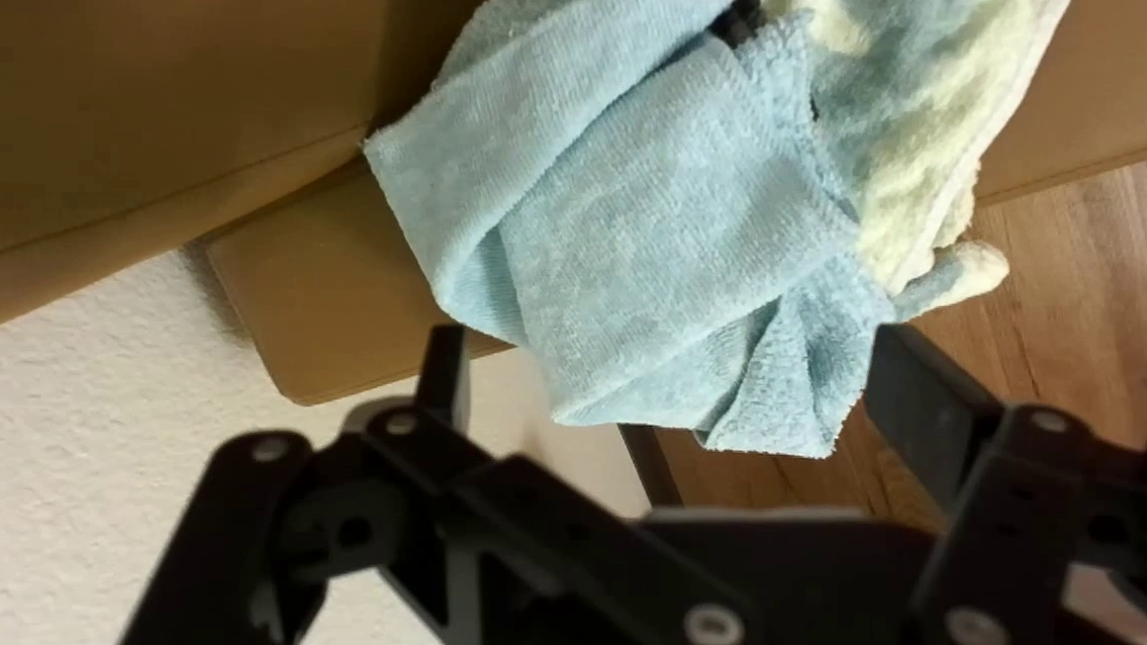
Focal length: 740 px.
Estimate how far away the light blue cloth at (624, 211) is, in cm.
24.4
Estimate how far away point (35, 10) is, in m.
0.19
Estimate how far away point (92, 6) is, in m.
0.20
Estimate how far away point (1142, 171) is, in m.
0.86
